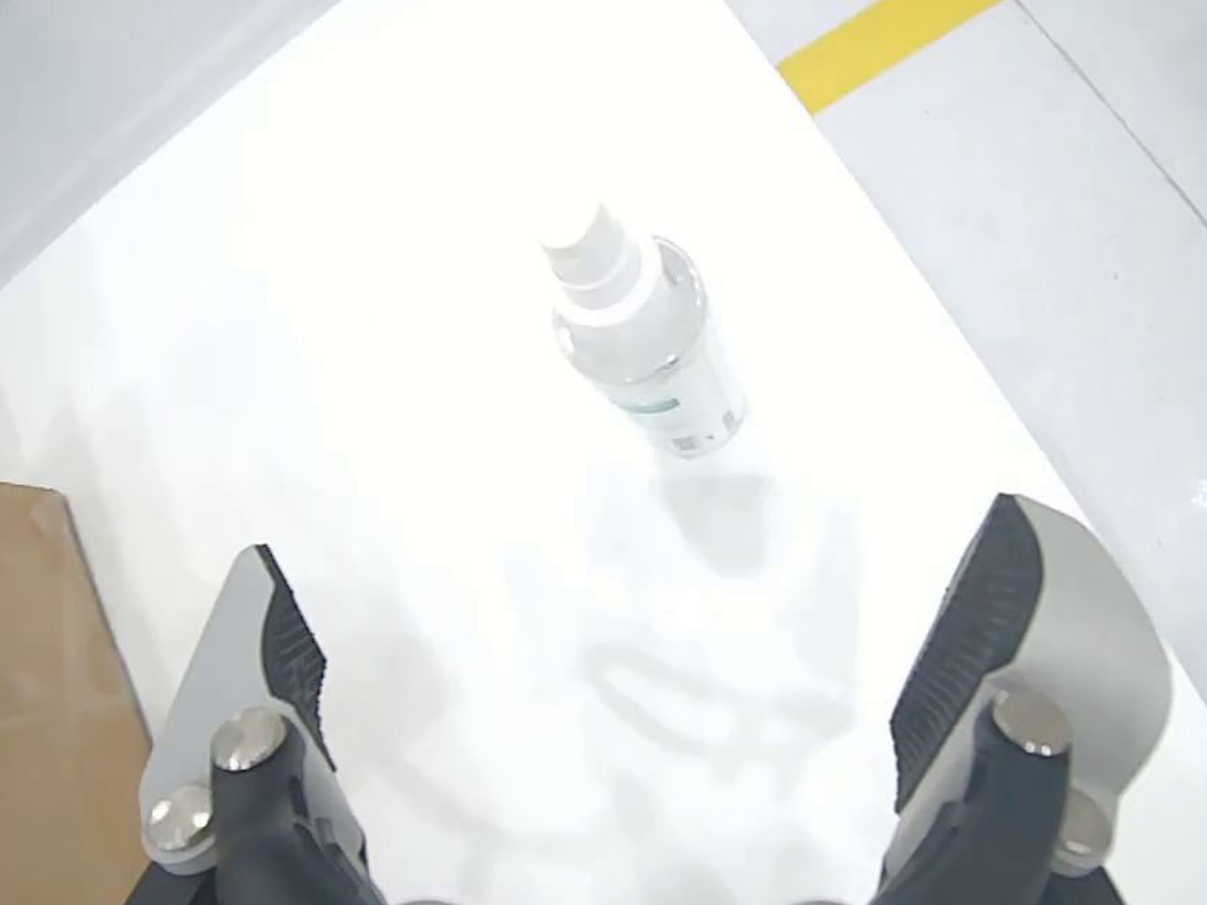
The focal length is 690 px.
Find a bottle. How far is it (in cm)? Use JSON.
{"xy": [636, 329], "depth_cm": 15.5}
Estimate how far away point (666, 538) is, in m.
0.253
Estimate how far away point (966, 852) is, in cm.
6.7
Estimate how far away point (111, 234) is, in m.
0.344
